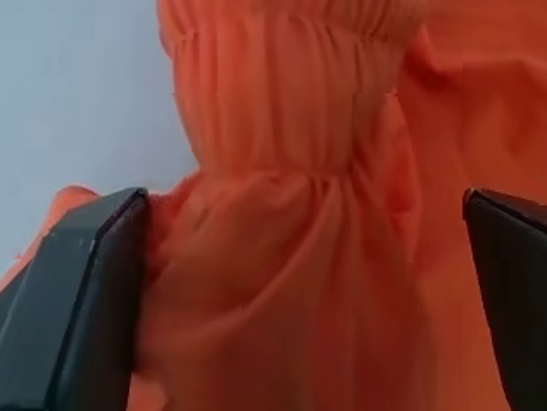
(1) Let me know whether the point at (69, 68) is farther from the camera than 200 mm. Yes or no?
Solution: yes
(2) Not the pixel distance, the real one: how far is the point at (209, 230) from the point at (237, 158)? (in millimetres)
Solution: 11 mm
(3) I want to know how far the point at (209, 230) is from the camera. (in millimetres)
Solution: 87 mm
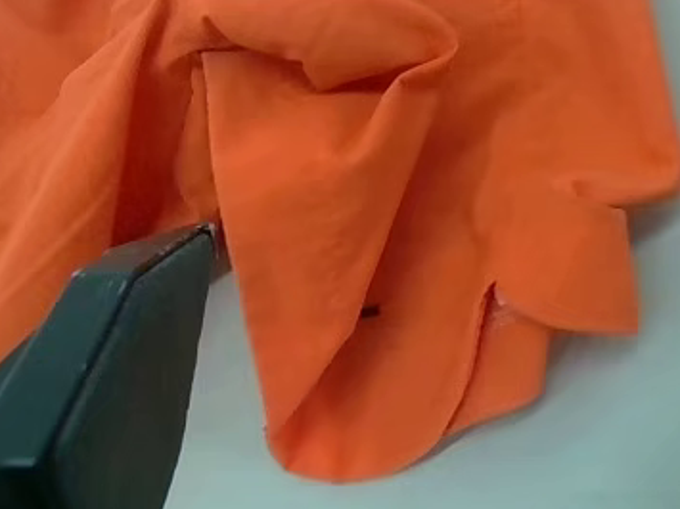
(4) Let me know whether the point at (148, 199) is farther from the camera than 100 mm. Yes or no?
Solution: yes
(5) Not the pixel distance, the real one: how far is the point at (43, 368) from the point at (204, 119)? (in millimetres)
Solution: 174 mm
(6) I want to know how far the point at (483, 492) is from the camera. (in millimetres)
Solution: 173 mm
